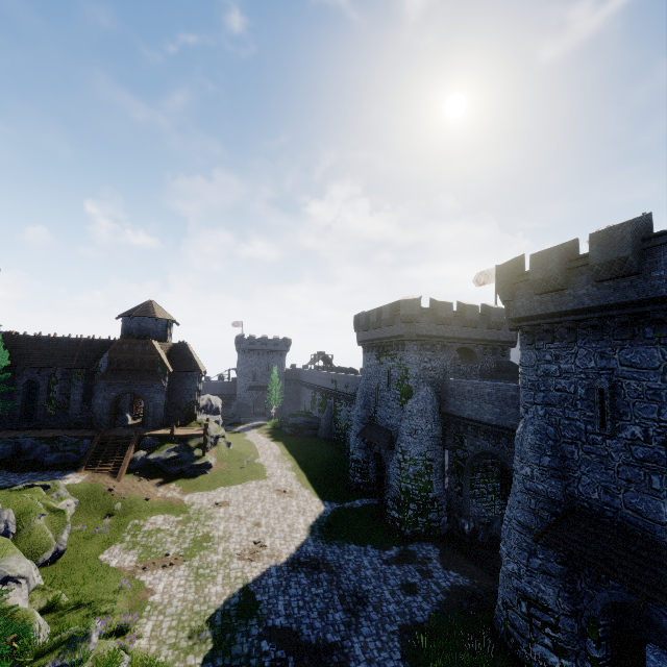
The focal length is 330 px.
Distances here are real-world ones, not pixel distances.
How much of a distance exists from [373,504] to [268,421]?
3986cm

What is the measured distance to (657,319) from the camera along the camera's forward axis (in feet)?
35.7

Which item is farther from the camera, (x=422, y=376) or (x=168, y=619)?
(x=422, y=376)

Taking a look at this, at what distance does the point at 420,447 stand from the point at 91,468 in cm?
2643

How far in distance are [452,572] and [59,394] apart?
3886cm

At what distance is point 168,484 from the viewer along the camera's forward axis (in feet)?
93.6

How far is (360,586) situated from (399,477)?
8352mm

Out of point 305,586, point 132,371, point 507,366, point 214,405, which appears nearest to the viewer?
point 305,586

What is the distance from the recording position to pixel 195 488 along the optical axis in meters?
29.3

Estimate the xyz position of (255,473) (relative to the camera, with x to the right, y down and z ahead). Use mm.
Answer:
(-7887, 14238, 33875)

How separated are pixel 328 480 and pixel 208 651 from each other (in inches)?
828

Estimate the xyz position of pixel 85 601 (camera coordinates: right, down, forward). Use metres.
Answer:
(-10.99, 11.91, 14.80)

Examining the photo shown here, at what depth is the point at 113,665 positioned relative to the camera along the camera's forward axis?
1034 centimetres

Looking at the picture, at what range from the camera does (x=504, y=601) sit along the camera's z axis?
14859mm

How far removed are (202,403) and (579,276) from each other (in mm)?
43198

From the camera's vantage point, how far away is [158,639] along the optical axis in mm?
13453

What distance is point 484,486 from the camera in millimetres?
24234

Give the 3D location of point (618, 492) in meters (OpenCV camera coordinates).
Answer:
(10.16, 5.66, 11.88)

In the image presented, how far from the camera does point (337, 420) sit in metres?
50.9

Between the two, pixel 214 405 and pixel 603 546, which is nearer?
pixel 603 546

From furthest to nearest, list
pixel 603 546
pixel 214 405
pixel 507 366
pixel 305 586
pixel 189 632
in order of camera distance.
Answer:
pixel 214 405, pixel 507 366, pixel 305 586, pixel 189 632, pixel 603 546

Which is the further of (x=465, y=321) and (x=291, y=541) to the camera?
(x=465, y=321)

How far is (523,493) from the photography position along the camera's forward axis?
14797 millimetres
